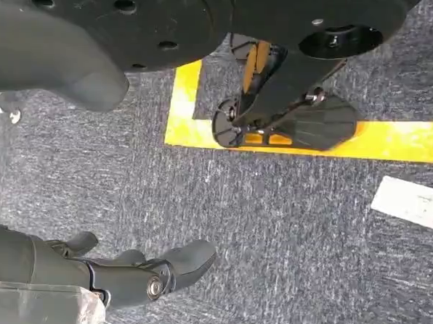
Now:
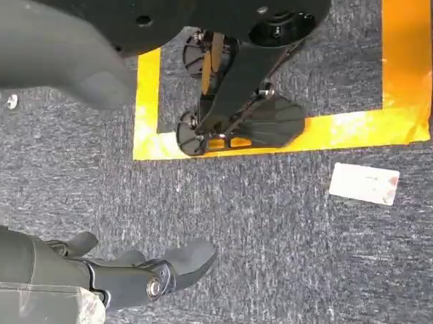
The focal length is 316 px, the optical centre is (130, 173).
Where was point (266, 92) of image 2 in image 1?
[315, 97]
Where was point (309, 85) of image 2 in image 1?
[369, 85]
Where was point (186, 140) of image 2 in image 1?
[222, 130]
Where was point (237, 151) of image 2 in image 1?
[275, 148]
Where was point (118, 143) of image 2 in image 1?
[151, 124]
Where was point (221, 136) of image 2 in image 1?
[260, 132]
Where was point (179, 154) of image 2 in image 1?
[213, 143]
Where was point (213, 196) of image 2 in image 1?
[243, 192]
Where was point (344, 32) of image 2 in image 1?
[424, 25]
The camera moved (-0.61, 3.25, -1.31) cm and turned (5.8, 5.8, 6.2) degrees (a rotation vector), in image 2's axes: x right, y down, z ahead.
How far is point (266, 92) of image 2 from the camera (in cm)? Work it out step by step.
In image 1: (315, 97)
Lens distortion: small
Corrected for the turn = (315, 97) rotated by (-5.8, -5.8, -6.2) degrees = (264, 117)
Parallax in y = 117 − 92 = 25 px
Pixels from centre = 117 − 173 = -56 px
Depth = (focal length × move down − pixels from centre × move ahead) / parallax = (316 × 3.25 − (-56) × (-1.31)) / 25 = (1027 − 73.36) / 25 = 953.64 / 25 = 38.1 cm
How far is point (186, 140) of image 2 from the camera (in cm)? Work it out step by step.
In image 1: (222, 130)
Lens distortion: small
Corrected for the turn = (222, 130) rotated by (-5.8, -5.8, -6.2) degrees = (184, 155)
Parallax in y = 155 − 140 = 15 px
Pixels from centre = 155 − 173 = -18 px
Depth = (focal length × move down − pixels from centre × move ahead) / parallax = (316 × 3.25 − (-18) × (-1.31)) / 15 = (1027 − 23.58) / 15 = 1003.42 / 15 = 66.9 cm
